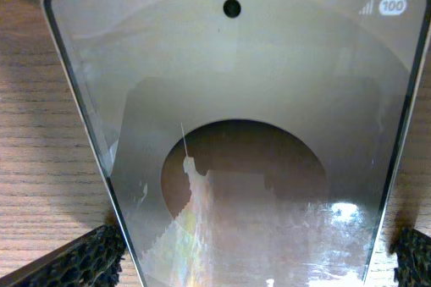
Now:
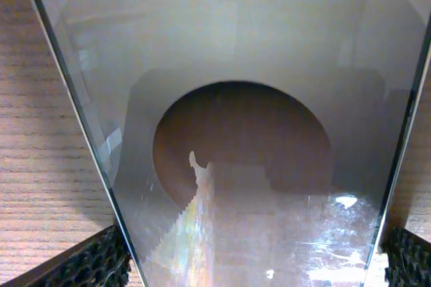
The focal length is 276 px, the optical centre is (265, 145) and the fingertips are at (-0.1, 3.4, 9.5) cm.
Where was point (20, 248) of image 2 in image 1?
[5, 253]
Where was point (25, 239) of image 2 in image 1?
[9, 245]
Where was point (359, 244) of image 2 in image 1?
[356, 265]
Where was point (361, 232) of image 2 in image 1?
[355, 252]
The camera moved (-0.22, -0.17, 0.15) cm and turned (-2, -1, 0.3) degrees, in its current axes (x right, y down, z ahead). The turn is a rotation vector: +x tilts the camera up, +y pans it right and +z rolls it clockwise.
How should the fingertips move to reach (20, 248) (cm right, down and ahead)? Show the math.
Same point in image 1: (5, 253)
Lens distortion: small
Corrected for the turn = (5, 253) rotated by (2, 1, -0.3) degrees = (18, 242)
Disparity in y = 242 − 248 = -6 px, too small to triangulate
Estimated depth ≈ 10.0 cm
Right of the camera = (x − centre x) × depth / focal length = (20 − 265) × 10.0 / 276 = -8.9 cm
Down from the camera = (y − centre y) × depth / focal length = (248 − 145) × 10.0 / 276 = 3.7 cm
Offset = (right, down, depth) − fingertips = (-8.9, 3.7, 10.0) − (-0.1, 3.4, 9.5) = (-8.8, 0.3, 0.5) cm
Between the fingers? no
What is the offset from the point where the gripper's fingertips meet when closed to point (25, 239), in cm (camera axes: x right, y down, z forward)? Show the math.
Same point in image 1: (9, 245)
Lens distortion: small
Corrected for the turn = (9, 245) rotated by (2, 1, -0.3) degrees = (21, 234)
Disparity in y = 234 − 239 = -5 px, too small to triangulate
Estimated depth ≈ 9.8 cm
Right of the camera = (x − centre x) × depth / focal length = (25 − 265) × 9.8 / 276 = -8.5 cm
Down from the camera = (y − centre y) × depth / focal length = (239 − 145) × 9.8 / 276 = 3.3 cm
Offset = (right, down, depth) − fingertips = (-8.5, 3.3, 9.8) − (-0.1, 3.4, 9.5) = (-8.4, -0.1, 0.3) cm
Between the fingers? no
